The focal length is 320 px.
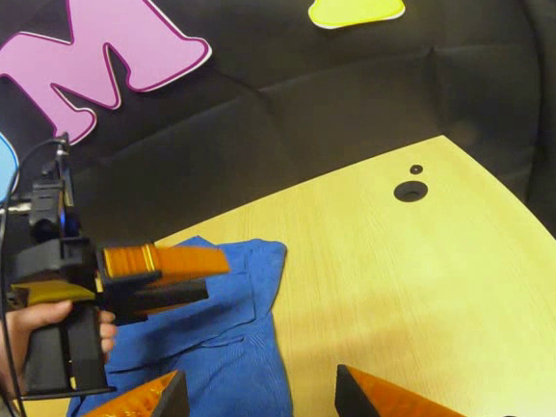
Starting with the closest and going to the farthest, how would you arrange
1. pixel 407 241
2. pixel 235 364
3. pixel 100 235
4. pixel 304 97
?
1. pixel 235 364
2. pixel 407 241
3. pixel 304 97
4. pixel 100 235

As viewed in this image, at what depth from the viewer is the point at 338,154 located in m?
0.60

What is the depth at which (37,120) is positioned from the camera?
45.2cm

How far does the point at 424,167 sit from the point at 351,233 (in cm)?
21.3

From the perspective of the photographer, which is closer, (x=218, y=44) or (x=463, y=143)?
(x=218, y=44)

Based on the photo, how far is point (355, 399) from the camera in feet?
0.34

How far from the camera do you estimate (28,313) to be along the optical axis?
0.17m

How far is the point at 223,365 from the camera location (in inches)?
12.80

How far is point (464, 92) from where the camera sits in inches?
19.96

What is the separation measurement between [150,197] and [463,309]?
1.975 ft

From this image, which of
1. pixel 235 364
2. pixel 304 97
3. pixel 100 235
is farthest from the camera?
pixel 100 235

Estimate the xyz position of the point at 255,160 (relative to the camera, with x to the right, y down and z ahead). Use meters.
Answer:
(-0.041, -0.106, 0.591)

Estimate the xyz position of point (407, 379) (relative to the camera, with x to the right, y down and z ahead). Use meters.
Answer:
(0.132, 0.183, 0.241)

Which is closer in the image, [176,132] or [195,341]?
[195,341]

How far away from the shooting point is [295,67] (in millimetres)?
473

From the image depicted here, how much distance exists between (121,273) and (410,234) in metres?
0.36

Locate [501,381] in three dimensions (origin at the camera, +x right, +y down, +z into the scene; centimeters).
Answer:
(22.1, 17.1, 19.1)

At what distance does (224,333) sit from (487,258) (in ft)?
1.18

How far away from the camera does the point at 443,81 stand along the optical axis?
49.4 centimetres

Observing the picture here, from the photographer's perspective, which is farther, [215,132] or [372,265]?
[215,132]

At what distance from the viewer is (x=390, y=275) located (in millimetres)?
362

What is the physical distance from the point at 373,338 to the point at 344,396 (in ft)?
0.66

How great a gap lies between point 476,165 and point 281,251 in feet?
1.26
